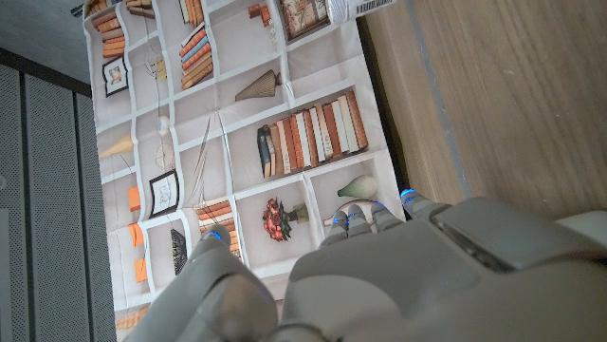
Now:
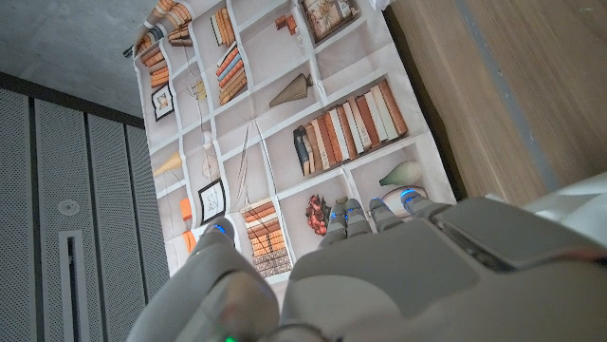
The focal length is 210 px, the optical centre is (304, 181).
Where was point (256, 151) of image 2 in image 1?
[217, 145]
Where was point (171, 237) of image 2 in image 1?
[115, 227]
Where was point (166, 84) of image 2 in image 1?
[121, 56]
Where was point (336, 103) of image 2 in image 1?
[303, 107]
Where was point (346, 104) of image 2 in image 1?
[313, 110]
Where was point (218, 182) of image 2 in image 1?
[173, 174]
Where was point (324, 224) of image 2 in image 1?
[280, 229]
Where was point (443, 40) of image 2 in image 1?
[403, 64]
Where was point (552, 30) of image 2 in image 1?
[483, 83]
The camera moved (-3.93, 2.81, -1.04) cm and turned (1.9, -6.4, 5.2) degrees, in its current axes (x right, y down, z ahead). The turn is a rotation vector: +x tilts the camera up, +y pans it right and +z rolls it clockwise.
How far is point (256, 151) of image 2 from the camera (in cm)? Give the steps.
In image 1: (217, 145)
Lens distortion: small
With the camera's turn undone = (217, 145) rotated by (-1.9, 6.4, -5.2) degrees = (241, 160)
Disparity in x = 241 - 256 = -15 px
Pixels from centre = 241 - 304 = -63 px
Depth = (focal length * move right - pixels from centre * move ahead) / disparity = (210 * (-3.93) - (-63) * (-1.04)) / (-15) = (-825.3 - 65.52) / (-15) = -890.82 / (-15) = 59.4 cm
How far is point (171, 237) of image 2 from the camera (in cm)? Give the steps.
In image 1: (115, 227)
Lens distortion: small
With the camera's turn undone = (115, 227) rotated by (-1.9, 6.4, -5.2) degrees = (157, 245)
Disparity in x = 157 - 171 = -14 px
Pixels from centre = 157 - 304 = -147 px
Depth = (focal length * move right - pixels from centre * move ahead) / disparity = (210 * (-3.93) - (-147) * (-1.04)) / (-14) = (-825.3 - 152.88) / (-14) = -978.18 / (-14) = 69.9 cm
